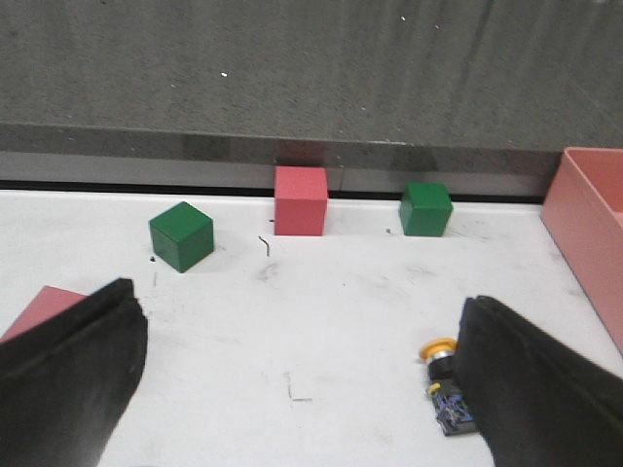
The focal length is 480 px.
(1) How much more depth does the spot at (x=229, y=87) have than the spot at (x=102, y=263)? Give it in inches.
Solution: About 4.8 inches
(2) depth from camera for the spot at (x=94, y=342)
Give it in inches.
Solution: About 3.2 inches
(3) Which object, the spot at (x=550, y=121) or the spot at (x=329, y=437), has more distance to the camera?
Solution: The spot at (x=550, y=121)
(4) What's the distance to the spot at (x=311, y=245) from the camera position? Give it in inches.
Solution: About 22.1 inches
(5) How far away does the spot at (x=604, y=232) sit from the point where this was shot? Give it in inches.
Solution: About 19.7 inches
(6) how far apart the spot at (x=604, y=232) and the spot at (x=94, y=342)
Give it in inches.
Solution: About 21.3 inches
(7) Checking: how far is the spot at (x=102, y=263) from the spot at (x=329, y=437)? Give it in inches.
Solution: About 11.7 inches
